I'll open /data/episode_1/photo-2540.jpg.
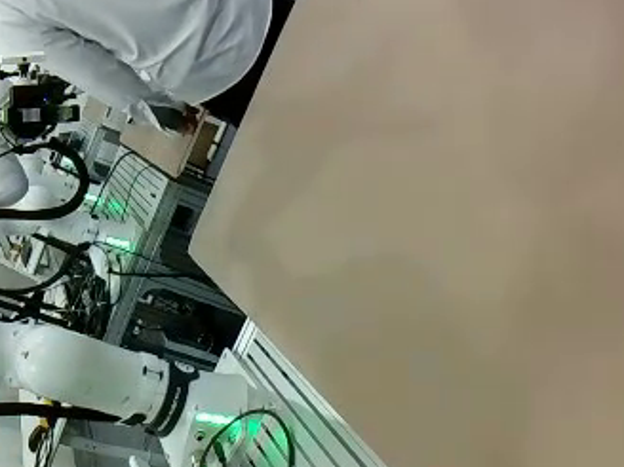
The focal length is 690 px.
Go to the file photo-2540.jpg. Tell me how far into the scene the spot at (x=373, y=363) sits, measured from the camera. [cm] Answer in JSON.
{"estimate_cm": 66.1}
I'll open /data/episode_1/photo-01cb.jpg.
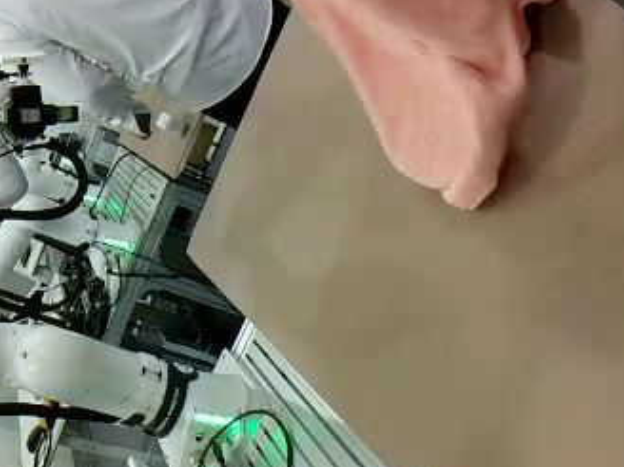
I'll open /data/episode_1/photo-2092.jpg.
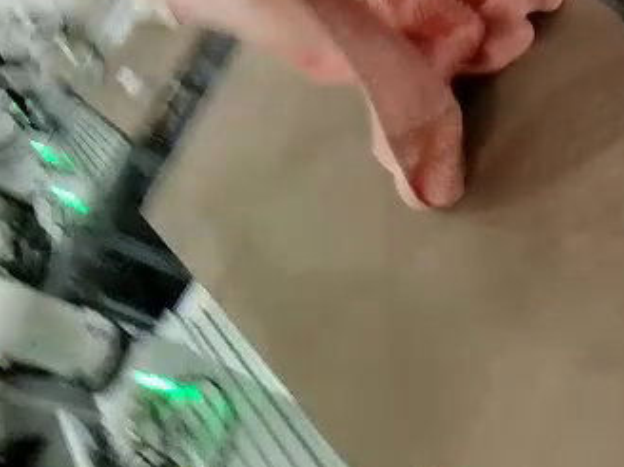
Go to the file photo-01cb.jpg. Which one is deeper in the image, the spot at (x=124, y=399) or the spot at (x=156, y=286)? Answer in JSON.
{"estimate": "spot at (x=156, y=286)"}
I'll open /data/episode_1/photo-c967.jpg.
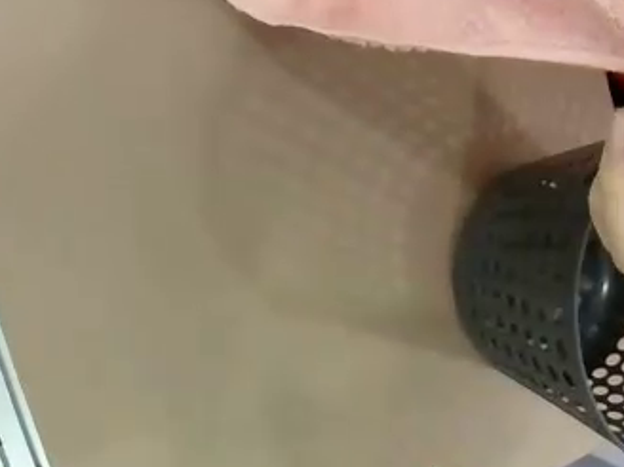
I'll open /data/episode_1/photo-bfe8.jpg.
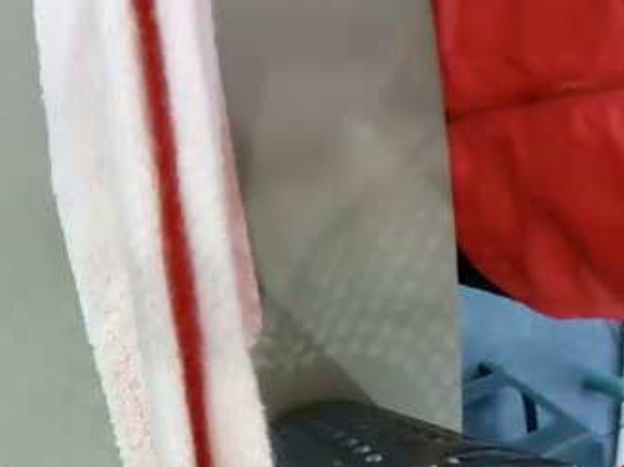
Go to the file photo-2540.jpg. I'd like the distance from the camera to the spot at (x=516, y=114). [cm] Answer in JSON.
{"estimate_cm": 62.0}
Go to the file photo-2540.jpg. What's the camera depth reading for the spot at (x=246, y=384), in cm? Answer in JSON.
{"estimate_cm": 113.9}
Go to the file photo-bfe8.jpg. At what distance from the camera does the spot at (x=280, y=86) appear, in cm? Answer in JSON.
{"estimate_cm": 52.8}
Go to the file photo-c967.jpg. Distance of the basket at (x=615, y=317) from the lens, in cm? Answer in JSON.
{"estimate_cm": 62.3}
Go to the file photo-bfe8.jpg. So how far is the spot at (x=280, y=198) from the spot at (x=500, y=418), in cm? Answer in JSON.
{"estimate_cm": 127.1}
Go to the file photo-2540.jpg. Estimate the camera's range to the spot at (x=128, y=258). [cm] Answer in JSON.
{"estimate_cm": 228.0}
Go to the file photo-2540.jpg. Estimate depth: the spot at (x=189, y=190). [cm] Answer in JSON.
{"estimate_cm": 222.6}
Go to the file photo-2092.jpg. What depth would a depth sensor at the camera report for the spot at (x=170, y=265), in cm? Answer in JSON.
{"estimate_cm": 231.8}
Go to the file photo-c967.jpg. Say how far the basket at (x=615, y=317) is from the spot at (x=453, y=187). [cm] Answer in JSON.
{"estimate_cm": 21.3}
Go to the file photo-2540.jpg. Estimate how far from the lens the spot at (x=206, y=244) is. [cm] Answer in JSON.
{"estimate_cm": 116.5}
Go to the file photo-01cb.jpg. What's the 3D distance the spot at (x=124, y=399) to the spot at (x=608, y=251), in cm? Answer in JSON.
{"estimate_cm": 80.6}
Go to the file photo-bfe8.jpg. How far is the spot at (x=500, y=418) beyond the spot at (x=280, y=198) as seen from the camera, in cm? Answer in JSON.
{"estimate_cm": 107.3}
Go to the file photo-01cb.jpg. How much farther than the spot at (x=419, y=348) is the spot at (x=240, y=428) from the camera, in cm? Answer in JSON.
{"estimate_cm": 46.4}
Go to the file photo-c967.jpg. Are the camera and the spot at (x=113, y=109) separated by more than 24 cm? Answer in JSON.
{"estimate": true}
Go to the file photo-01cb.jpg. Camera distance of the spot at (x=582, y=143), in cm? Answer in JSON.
{"estimate_cm": 53.7}
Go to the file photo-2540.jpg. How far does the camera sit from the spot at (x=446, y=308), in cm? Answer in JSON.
{"estimate_cm": 60.7}
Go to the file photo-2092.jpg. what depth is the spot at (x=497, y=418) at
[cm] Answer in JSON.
{"estimate_cm": 49.1}
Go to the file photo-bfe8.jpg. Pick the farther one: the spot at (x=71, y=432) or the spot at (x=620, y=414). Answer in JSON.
{"estimate": "spot at (x=620, y=414)"}
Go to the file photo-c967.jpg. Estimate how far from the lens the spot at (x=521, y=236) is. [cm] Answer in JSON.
{"estimate_cm": 47.7}
